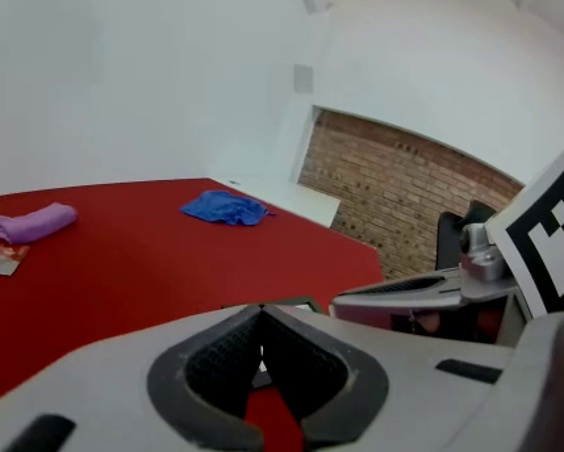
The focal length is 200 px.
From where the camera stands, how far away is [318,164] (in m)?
1.688

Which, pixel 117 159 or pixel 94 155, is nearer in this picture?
pixel 94 155

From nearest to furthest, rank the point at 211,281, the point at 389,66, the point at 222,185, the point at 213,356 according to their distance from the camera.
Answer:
the point at 213,356 → the point at 211,281 → the point at 222,185 → the point at 389,66

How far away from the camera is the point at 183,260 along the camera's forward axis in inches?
12.47

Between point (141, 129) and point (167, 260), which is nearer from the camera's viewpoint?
point (167, 260)

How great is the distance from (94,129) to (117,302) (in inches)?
19.65

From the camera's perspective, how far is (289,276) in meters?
0.385

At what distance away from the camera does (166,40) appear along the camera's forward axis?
0.408 meters

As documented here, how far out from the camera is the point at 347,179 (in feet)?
5.360

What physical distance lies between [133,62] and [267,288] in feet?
2.281

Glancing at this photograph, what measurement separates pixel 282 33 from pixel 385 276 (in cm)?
204.0

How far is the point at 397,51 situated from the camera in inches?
43.43

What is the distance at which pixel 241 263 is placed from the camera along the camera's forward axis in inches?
14.56

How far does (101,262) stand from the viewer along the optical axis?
23.2 cm

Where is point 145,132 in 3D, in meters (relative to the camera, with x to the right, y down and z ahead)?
(-0.442, -0.304, 0.515)

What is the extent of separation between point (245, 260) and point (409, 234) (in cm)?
165.3

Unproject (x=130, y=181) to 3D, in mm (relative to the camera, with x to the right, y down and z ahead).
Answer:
(-498, -140, 538)

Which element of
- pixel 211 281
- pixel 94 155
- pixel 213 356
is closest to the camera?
pixel 213 356

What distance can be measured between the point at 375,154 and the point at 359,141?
169 millimetres

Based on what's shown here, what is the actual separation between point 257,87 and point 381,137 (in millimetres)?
1087

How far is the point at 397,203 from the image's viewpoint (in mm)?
1545

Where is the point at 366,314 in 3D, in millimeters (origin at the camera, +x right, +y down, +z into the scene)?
(58, 61, 129)

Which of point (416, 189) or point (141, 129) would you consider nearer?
point (141, 129)
